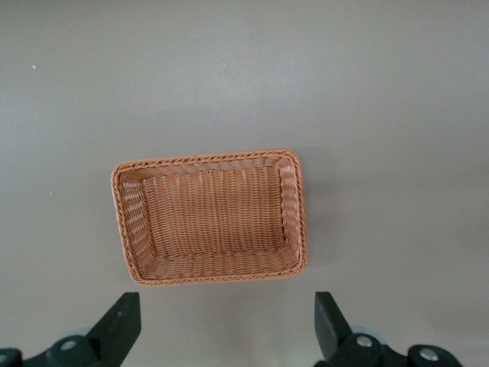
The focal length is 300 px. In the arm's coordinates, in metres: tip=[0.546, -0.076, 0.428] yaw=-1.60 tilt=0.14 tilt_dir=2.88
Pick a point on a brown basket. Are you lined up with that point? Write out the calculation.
Brown basket: pixel (209, 217)
Going straight down, the gripper lands at: (248, 170)
Offset right in the picture ≈ -0.080 m
Offset up in the picture ≈ -0.093 m
Picture right, in the arm's axes = (cos(yaw), sin(yaw)) = (cos(-1.60), sin(-1.60)) = (-0.029, -1.000)
Picture up, in the arm's axes = (-sin(yaw), cos(yaw)) = (1.000, -0.029)
Move = offset right × picture right + offset up × picture up = -0.080 × (-0.029, -1.000) + (-0.093) × (1.000, -0.029) = (-0.091, 0.083) m
Goal = tip + move = (0.546, -0.076) + (-0.091, 0.083) = (0.455, 0.007) m
Distance to move = √((-0.091)² + 0.083²) = 0.123 m
Lined up (within 0.02 m)? 0.123 ≥ 0.02, so no
